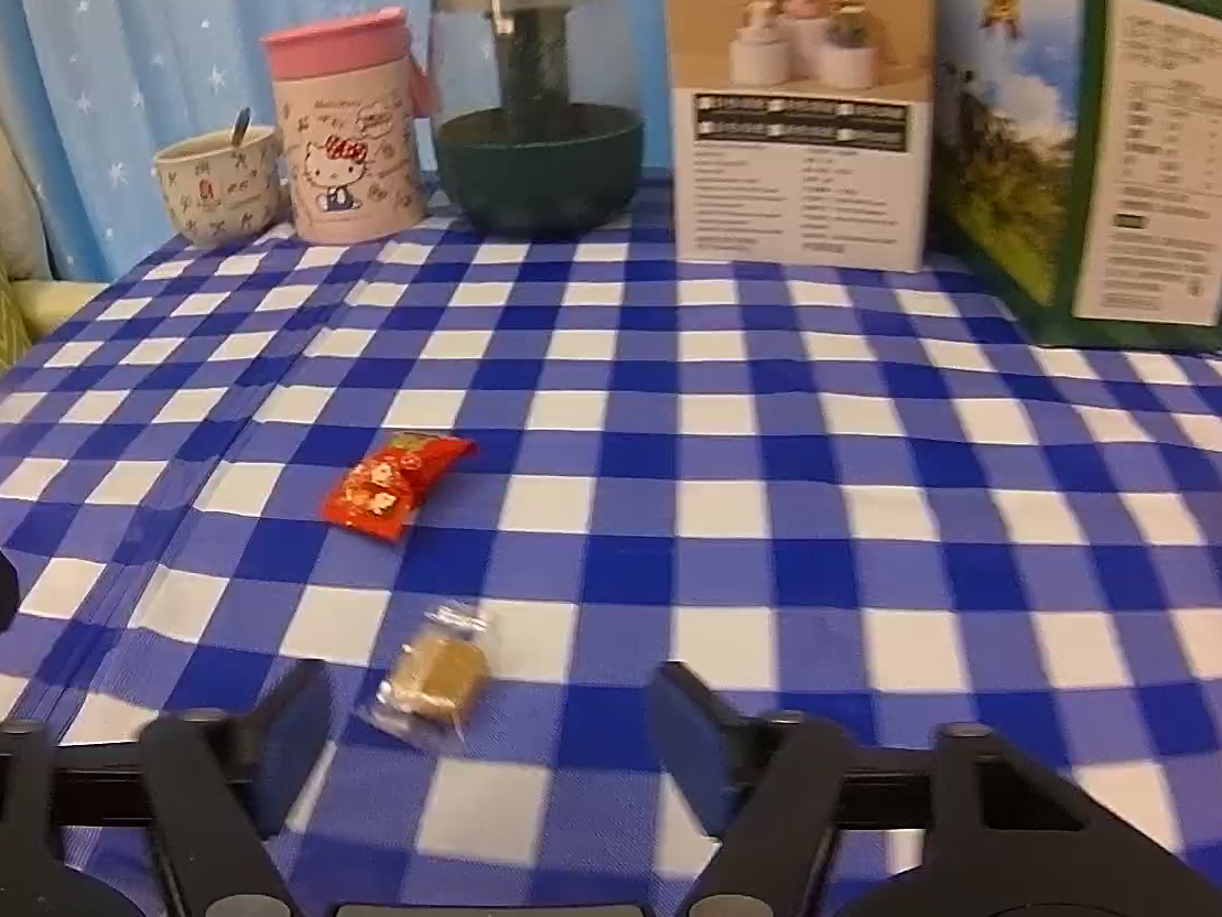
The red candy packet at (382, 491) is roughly 2 centimeters across.
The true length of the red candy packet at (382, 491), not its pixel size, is 4 centimeters.
